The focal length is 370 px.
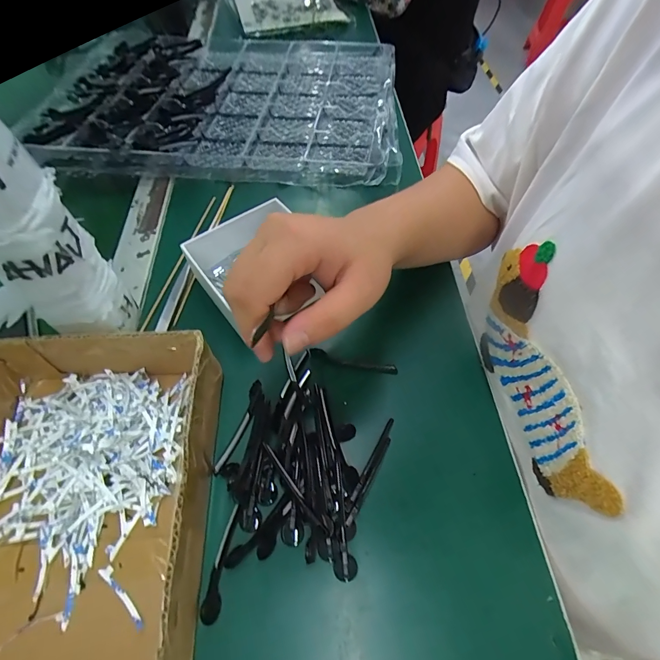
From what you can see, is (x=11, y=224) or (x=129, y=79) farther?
(x=129, y=79)

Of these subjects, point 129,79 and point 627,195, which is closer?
point 627,195

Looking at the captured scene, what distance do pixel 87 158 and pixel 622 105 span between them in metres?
0.499

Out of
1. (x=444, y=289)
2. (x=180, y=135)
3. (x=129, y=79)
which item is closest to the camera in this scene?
(x=444, y=289)

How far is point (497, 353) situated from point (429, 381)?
0.356 ft

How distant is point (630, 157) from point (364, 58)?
0.501 metres

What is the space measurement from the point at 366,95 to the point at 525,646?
1.972 ft

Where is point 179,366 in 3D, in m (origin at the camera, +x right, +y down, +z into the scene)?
(-0.120, 0.029, 0.294)

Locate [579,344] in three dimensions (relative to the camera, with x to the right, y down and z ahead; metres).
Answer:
(0.143, 0.008, 0.212)

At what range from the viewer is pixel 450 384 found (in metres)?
0.376

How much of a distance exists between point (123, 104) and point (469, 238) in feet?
1.543

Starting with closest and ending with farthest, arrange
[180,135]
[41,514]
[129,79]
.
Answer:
[41,514] → [180,135] → [129,79]

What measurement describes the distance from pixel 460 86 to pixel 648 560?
1158 millimetres

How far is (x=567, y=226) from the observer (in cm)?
21.5

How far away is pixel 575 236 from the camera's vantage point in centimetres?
21.0

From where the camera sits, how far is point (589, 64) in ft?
0.695

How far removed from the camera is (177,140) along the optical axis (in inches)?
16.23

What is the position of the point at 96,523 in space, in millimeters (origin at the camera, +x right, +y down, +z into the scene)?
(-153, 126, 241)

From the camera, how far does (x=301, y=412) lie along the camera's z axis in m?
0.285

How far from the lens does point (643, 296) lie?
17.8 centimetres

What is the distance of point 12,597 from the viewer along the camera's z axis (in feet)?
0.721

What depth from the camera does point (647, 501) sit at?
166mm

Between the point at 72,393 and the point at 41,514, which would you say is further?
the point at 72,393
